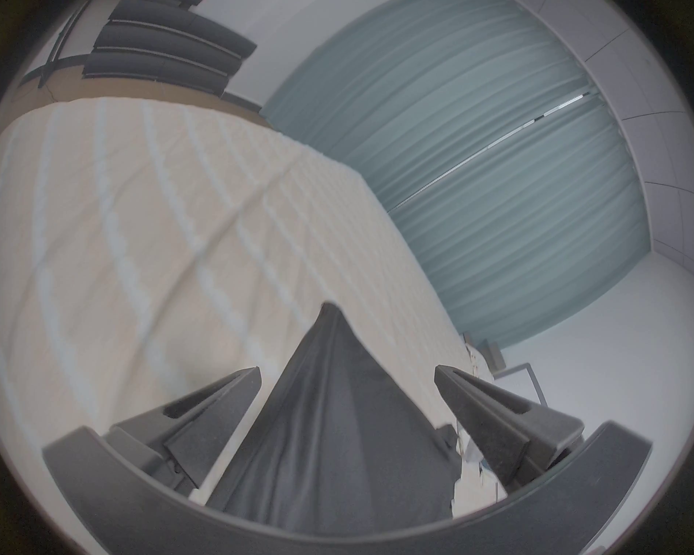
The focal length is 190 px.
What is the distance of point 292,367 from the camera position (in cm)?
18.3

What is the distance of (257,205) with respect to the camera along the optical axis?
10.04 inches

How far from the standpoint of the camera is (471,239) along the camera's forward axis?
1261 mm

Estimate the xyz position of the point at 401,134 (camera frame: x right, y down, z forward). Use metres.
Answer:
(0.400, -1.047, 1.159)

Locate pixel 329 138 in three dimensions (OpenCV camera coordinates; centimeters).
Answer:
(-13.8, -114.2, 133.7)

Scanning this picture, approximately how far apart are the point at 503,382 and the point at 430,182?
5.606 feet

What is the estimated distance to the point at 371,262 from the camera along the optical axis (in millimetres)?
499

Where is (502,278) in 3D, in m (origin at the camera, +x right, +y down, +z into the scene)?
(1.251, 0.007, 1.265)

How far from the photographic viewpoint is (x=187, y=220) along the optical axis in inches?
6.18

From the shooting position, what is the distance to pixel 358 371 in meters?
0.246

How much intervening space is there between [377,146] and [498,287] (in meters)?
1.475

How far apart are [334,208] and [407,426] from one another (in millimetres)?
508

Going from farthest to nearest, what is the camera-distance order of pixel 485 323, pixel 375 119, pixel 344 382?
1. pixel 485 323
2. pixel 375 119
3. pixel 344 382

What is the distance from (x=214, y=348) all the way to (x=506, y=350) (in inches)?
86.95

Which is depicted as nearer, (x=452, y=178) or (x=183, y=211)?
(x=183, y=211)

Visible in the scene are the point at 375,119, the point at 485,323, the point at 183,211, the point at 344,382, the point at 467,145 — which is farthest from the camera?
the point at 485,323

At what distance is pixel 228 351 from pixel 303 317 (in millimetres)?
102

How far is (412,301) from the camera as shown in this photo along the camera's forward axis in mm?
640

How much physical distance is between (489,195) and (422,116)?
0.748 metres

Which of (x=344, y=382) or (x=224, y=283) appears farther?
(x=344, y=382)

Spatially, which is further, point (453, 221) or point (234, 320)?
point (453, 221)

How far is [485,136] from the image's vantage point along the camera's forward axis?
3.131 feet

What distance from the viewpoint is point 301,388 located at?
0.577ft
